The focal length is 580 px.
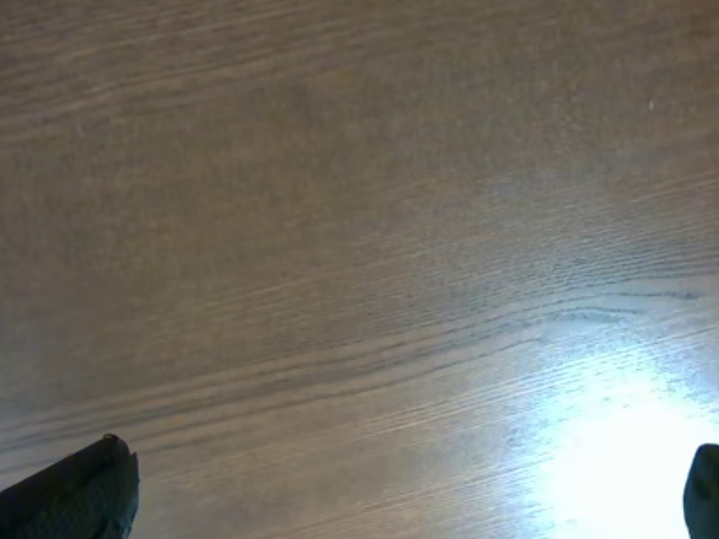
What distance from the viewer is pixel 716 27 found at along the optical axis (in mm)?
295

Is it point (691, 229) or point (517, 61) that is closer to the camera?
point (517, 61)

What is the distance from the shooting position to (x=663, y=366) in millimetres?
328

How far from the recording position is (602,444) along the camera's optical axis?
33.5 cm

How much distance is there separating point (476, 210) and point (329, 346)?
108 mm

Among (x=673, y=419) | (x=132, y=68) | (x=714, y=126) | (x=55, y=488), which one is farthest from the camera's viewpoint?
(x=673, y=419)

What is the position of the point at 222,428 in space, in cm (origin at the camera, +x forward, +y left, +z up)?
(31.9, 7.3, -8.6)

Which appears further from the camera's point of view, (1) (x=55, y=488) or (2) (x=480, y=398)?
(2) (x=480, y=398)

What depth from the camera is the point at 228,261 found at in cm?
30.3

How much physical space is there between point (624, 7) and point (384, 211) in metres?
0.167

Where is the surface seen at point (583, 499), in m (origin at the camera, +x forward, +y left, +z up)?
(0.340, -0.136, -0.140)

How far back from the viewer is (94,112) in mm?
287

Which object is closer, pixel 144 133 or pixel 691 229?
pixel 144 133

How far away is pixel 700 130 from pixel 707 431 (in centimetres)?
18.3

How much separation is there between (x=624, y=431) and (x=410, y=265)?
0.547 feet

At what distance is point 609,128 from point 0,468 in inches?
14.57

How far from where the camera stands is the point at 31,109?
285mm

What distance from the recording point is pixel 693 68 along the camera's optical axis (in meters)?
0.298

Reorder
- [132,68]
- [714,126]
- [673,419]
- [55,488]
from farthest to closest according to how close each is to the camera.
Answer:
1. [673,419]
2. [714,126]
3. [132,68]
4. [55,488]

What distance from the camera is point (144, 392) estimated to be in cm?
31.3

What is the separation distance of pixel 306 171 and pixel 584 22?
0.166 meters

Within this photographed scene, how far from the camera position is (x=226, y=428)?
31.9 cm

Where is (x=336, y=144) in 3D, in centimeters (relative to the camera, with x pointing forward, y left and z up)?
(29.6, 1.1, 6.4)
